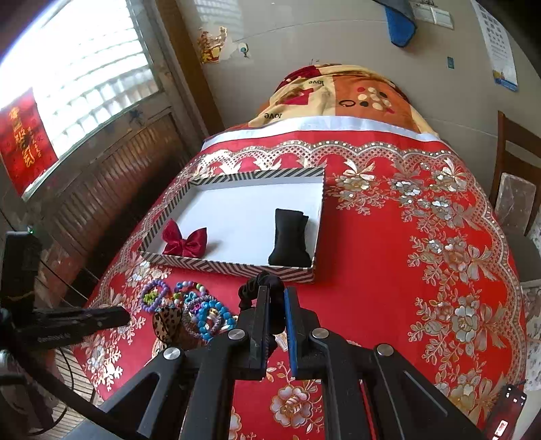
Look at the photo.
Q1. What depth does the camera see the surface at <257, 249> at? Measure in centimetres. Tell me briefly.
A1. The depth is 32.0 centimeters.

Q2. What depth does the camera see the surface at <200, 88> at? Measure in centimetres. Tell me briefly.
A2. The depth is 69.9 centimeters.

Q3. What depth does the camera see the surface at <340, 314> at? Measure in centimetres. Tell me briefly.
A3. The depth is 22.5 centimeters.

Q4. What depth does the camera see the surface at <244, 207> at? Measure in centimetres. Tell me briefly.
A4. The depth is 39.9 centimeters.

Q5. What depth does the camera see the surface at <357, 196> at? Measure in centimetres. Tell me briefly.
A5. The depth is 34.9 centimeters.

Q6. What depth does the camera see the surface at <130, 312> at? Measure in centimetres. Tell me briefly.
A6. The depth is 29.9 centimeters.

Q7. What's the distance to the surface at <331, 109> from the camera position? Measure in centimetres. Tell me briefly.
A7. Close to 47.0 centimeters.

